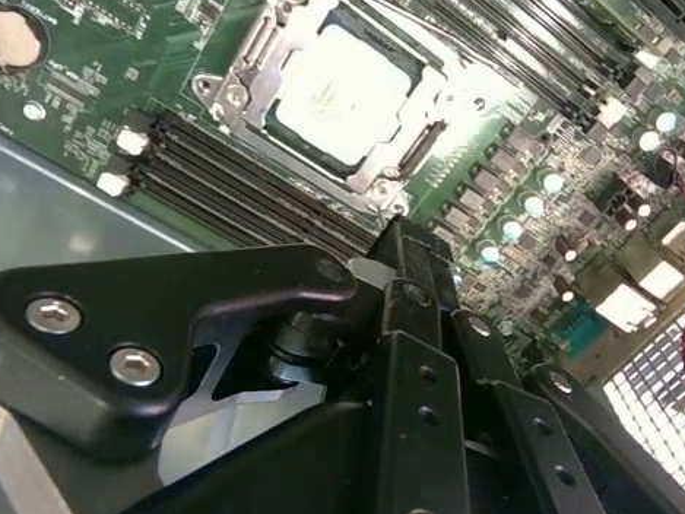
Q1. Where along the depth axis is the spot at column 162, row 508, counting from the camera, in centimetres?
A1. approx. 6.1 cm

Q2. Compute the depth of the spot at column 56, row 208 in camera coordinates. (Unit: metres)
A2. approx. 0.250 m

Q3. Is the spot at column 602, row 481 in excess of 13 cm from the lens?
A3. no

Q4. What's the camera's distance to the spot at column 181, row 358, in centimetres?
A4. approx. 7.7 cm

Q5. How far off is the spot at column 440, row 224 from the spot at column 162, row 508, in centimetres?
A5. approx. 21.1 cm

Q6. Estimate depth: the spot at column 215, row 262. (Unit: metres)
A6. approx. 0.101 m

